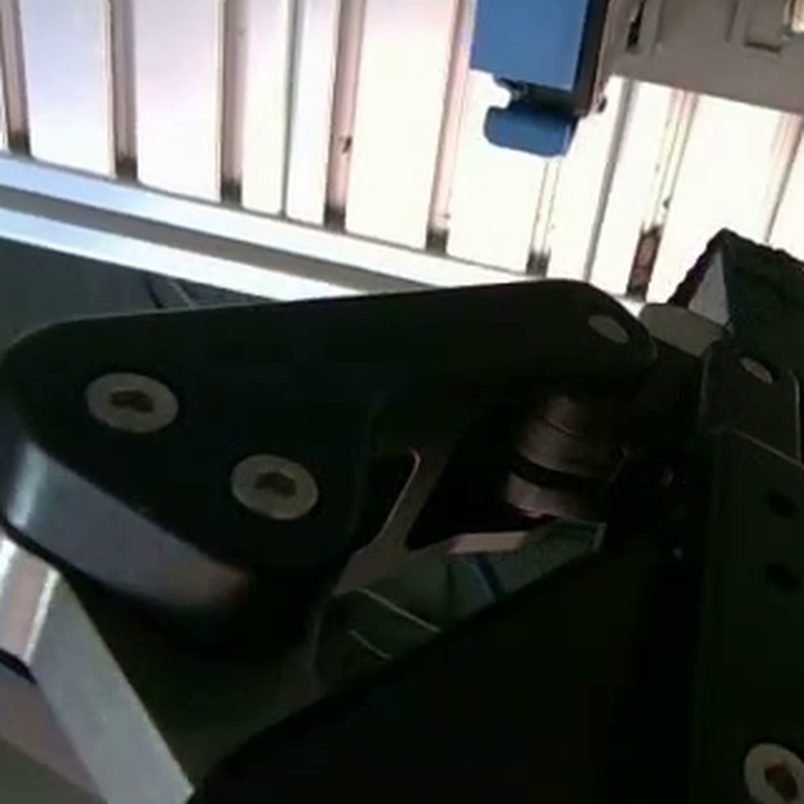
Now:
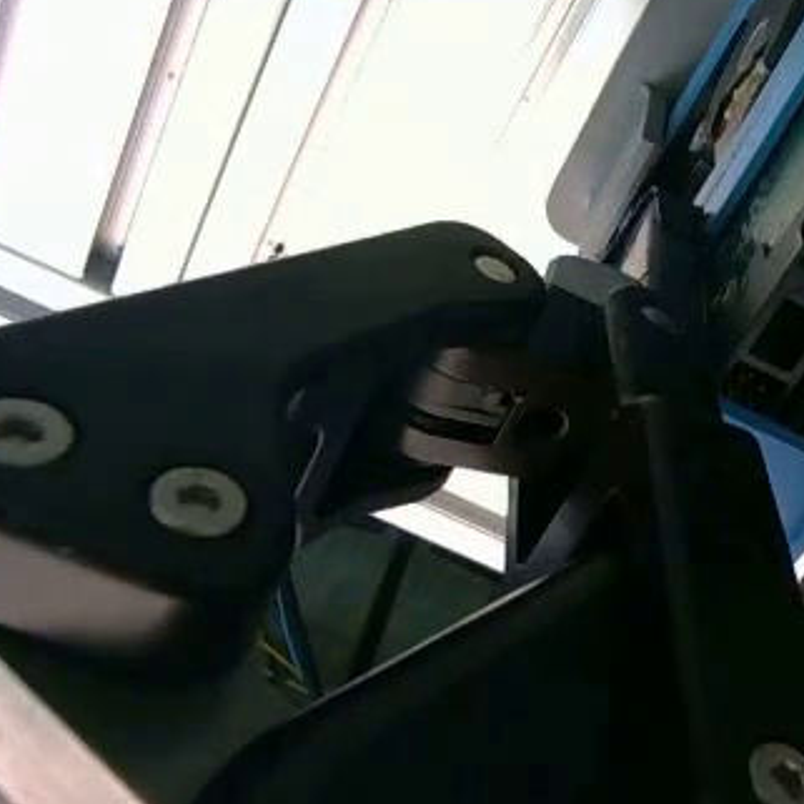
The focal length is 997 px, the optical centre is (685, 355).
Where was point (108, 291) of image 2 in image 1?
[243, 215]
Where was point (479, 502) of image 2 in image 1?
hidden
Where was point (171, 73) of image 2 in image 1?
[239, 31]
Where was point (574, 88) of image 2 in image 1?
out of view
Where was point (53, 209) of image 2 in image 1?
[191, 160]
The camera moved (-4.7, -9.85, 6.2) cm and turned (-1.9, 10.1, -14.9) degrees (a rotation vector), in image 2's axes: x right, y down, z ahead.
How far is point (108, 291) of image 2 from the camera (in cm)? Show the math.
In image 1: (243, 215)
Lens distortion: small
With the camera's turn undone = (243, 215) rotated by (1.9, -10.1, 14.9) degrees = (74, 21)
Disparity in y = 21 - 291 = -270 px
Pixels from centre = 21 - 355 = -334 px
Depth = (focal length * move down - pixels from centre * move ahead) / disparity = (997 * (-9.85) - (-334) * 6.2) / (-270) = (-9820.45 - (-2070.8)) / (-270) = -7749.65 / (-270) = 28.7 cm
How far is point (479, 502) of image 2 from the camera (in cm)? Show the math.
In image 1: hidden, so can't triangulate
Depth: about 32.0 cm
